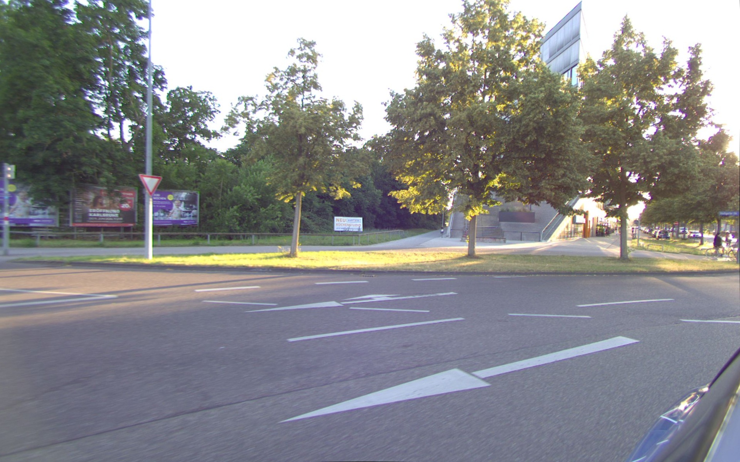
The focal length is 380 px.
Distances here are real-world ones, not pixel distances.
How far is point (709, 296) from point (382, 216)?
58.0 m

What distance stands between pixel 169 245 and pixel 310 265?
1170 cm

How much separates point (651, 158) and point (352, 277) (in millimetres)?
14818

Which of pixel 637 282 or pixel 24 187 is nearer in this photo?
pixel 637 282

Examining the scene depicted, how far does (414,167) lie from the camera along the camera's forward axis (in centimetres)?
1839

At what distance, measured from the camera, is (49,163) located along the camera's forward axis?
2221 centimetres

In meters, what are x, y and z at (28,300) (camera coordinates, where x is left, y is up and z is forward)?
(6.16, -1.30, 7.01)

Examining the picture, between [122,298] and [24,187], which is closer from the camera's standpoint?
[122,298]

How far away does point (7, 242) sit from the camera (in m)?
18.0

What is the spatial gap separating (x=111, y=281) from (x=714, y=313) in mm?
12860

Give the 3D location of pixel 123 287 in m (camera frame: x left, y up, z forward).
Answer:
(5.45, -1.31, 8.62)

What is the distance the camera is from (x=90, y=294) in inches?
301

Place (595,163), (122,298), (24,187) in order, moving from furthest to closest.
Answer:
1. (24,187)
2. (595,163)
3. (122,298)

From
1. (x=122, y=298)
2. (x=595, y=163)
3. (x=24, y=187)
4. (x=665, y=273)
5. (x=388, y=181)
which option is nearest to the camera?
(x=122, y=298)

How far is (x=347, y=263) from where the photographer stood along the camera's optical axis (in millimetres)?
13297

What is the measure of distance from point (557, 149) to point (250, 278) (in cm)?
1267

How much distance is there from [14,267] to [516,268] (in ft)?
52.6

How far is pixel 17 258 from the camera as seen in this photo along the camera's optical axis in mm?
13545

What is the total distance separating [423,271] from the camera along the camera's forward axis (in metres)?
12.4

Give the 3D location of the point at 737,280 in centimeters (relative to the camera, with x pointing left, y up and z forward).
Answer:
(-1211, -170, 1243)

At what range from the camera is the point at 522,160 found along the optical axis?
638 inches

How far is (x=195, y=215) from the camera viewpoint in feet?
97.2

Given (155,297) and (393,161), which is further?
(393,161)
